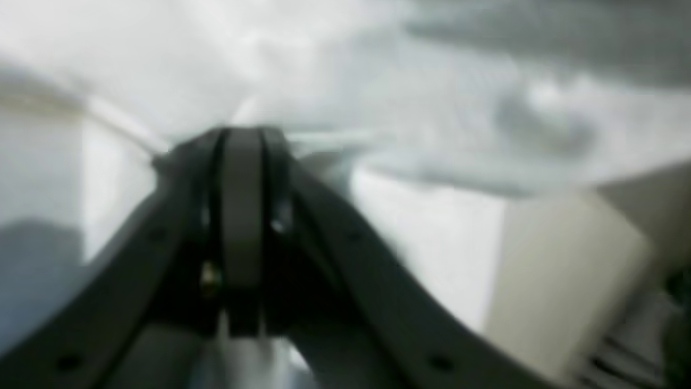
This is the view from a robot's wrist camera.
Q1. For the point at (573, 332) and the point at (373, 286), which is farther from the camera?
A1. point at (573, 332)

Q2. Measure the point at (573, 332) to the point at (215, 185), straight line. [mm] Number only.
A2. 271

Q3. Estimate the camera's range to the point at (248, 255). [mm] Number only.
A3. 90

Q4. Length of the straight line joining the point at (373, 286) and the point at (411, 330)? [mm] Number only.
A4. 10

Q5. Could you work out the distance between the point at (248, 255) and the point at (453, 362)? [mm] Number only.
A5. 43

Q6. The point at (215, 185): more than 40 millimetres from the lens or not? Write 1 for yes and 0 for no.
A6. 1

